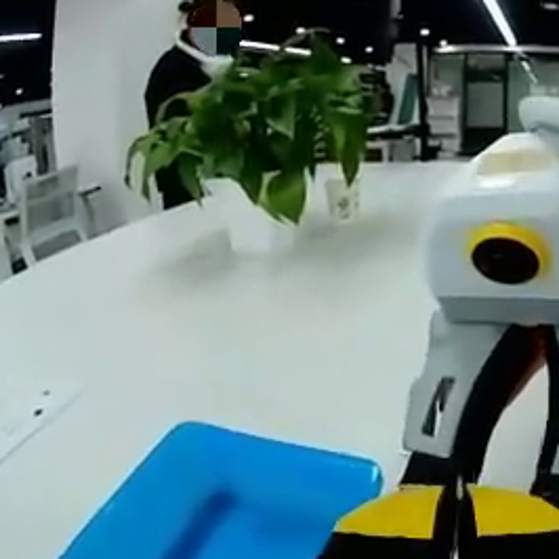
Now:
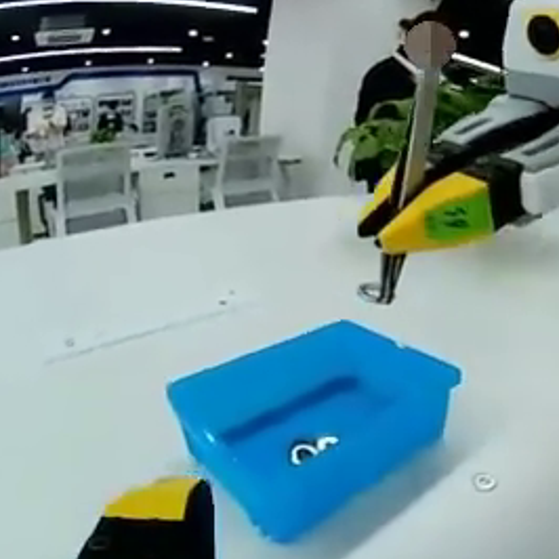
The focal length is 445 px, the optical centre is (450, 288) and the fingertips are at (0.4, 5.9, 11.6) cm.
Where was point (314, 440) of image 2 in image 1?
out of view
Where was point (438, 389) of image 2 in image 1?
[346, 489]
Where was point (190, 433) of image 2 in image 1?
out of view
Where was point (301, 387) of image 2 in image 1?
[163, 535]
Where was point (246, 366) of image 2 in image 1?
[90, 546]
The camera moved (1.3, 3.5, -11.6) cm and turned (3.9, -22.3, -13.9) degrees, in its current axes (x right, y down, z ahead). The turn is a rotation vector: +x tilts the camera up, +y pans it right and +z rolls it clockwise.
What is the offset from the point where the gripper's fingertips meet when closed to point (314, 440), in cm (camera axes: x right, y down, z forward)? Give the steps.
In image 1: out of view, so can't triangulate
Depth ≈ 28.3 cm
Right of the camera ≈ -9.4 cm
Down from the camera ≈ 10.4 cm
From the fingertips = (right, down, depth) - fingertips = (-9.4, 10.4, 28.3) - (0.4, 5.9, 11.6) = (-9.8, 4.5, 16.7) cm
Between the fingers? no
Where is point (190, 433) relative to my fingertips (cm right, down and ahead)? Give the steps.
In image 1: out of view, so can't triangulate
Depth ≈ 21.8 cm
Right of the camera ≈ -15.2 cm
Down from the camera ≈ 8.5 cm
From the fingertips = (right, down, depth) - fingertips = (-15.2, 8.5, 21.8) - (0.4, 5.9, 11.6) = (-15.6, 2.6, 10.2) cm
Between the fingers? no
